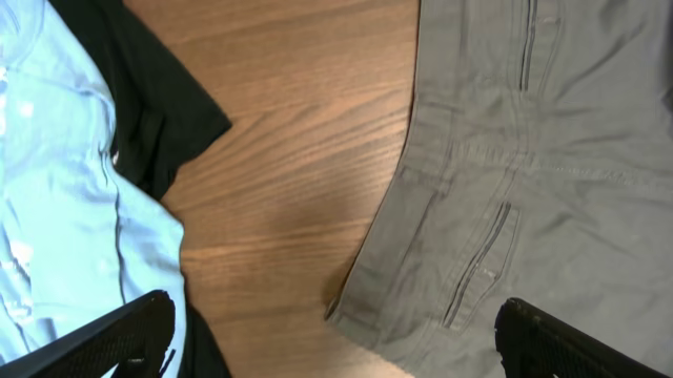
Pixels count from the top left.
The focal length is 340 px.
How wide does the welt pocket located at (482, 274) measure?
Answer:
Approximately 3.2 cm
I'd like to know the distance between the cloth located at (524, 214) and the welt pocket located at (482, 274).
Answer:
Approximately 6.9 cm
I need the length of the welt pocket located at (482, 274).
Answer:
Approximately 13.0 cm
